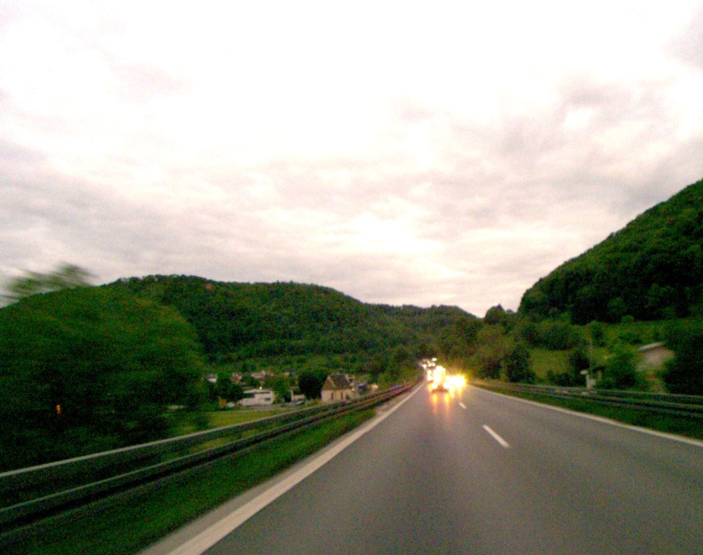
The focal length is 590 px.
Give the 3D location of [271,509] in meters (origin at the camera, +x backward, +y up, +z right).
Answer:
(-7.95, -3.22, -1.11)

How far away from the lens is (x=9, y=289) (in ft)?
70.9

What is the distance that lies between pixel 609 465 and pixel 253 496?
643 centimetres

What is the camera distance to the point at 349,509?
7551 mm

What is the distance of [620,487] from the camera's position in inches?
311

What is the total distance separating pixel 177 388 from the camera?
21.8 meters

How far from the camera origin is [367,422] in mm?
23493

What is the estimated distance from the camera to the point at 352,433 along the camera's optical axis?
62.8 ft

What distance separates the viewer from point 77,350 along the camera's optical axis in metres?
20.9

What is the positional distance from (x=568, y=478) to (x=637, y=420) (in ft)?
29.6

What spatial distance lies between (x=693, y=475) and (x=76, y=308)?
1935 centimetres

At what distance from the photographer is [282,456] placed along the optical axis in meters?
11.9

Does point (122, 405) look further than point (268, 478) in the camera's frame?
Yes

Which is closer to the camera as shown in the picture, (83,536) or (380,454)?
(83,536)

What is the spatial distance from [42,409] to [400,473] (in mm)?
17933

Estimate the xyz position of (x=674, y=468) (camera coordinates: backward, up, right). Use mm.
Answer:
(-9232, -3302, 5700)

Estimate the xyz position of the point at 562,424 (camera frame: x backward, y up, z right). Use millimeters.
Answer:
(-19157, -5055, 7409)

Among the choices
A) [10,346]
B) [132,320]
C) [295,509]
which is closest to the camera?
[295,509]

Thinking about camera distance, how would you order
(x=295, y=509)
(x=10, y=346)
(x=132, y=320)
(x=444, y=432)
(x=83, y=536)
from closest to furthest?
(x=83, y=536)
(x=295, y=509)
(x=444, y=432)
(x=10, y=346)
(x=132, y=320)

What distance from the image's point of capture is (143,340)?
22.2 m

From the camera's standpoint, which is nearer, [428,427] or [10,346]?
[428,427]

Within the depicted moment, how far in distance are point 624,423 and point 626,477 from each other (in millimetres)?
9533

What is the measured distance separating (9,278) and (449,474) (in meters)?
18.5
